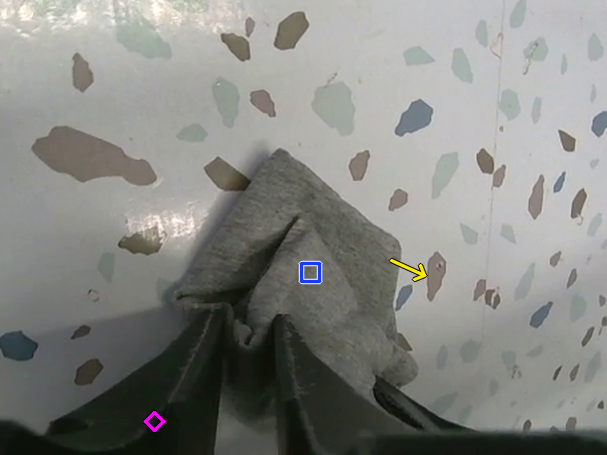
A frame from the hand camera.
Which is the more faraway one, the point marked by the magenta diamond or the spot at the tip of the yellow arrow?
The spot at the tip of the yellow arrow.
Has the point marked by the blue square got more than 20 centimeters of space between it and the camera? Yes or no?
no
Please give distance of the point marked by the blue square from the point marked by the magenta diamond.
About 9 centimeters.
